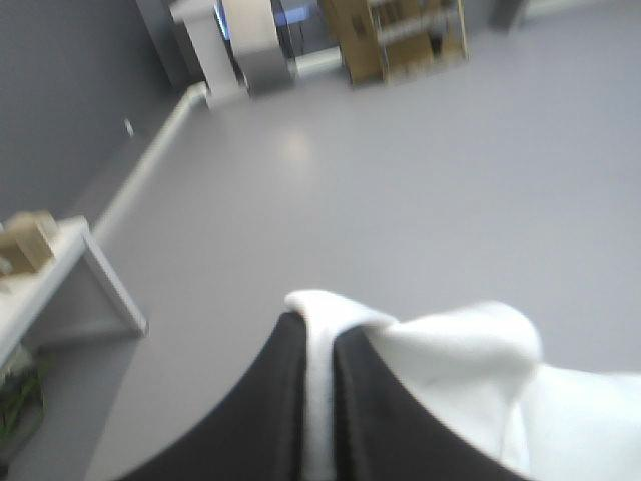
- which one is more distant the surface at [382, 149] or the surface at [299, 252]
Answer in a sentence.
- That's the surface at [382, 149].
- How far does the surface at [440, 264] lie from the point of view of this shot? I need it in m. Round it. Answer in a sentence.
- That's 1.9 m.
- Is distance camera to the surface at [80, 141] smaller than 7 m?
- Yes
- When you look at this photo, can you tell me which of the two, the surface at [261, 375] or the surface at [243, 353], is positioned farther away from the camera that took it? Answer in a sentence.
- That's the surface at [243, 353].
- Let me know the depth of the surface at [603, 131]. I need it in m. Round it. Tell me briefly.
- Depth: 2.3 m.
